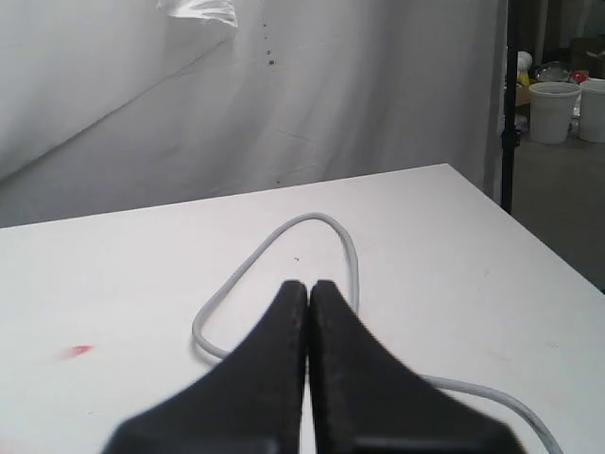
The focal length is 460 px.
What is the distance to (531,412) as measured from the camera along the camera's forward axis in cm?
31.9

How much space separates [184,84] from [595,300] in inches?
28.58

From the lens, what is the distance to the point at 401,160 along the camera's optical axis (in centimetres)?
103.2

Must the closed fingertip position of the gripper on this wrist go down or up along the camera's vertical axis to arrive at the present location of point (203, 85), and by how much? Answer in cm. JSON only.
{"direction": "up", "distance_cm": 26.3}

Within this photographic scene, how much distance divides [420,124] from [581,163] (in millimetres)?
1910

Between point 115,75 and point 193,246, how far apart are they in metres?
0.45

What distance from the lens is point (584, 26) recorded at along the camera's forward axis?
354.3 centimetres

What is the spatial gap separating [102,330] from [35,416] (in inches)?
3.69

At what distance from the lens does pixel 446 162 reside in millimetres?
1058

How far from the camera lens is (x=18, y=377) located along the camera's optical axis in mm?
389

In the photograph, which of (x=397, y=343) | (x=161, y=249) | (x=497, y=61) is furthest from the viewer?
(x=497, y=61)

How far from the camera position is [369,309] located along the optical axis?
0.43 meters

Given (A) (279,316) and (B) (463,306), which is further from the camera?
(B) (463,306)

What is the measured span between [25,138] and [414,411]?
947 mm

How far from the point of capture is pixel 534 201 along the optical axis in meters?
2.14

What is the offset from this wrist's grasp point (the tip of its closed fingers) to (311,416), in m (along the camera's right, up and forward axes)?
(0.006, -0.116, 0.215)

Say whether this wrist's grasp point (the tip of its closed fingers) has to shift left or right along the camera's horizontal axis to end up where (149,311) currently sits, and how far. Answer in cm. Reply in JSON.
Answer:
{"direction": "left", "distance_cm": 14.8}

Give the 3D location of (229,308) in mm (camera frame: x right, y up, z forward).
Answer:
(-69, -97, 448)

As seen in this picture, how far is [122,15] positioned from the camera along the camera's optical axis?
2.629ft

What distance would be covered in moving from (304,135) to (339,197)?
34.7cm

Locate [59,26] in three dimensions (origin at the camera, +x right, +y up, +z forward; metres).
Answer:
(-0.403, 0.303, 0.784)

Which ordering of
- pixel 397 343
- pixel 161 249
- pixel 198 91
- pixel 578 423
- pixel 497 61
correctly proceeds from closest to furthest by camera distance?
pixel 578 423, pixel 397 343, pixel 161 249, pixel 198 91, pixel 497 61

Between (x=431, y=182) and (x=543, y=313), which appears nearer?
(x=543, y=313)

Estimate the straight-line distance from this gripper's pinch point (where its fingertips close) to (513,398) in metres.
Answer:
0.28

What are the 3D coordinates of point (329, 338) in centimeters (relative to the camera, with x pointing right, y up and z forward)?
(0.5, -2.4, 8.6)

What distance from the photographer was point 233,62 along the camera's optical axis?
0.87 meters

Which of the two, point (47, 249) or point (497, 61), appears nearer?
point (47, 249)
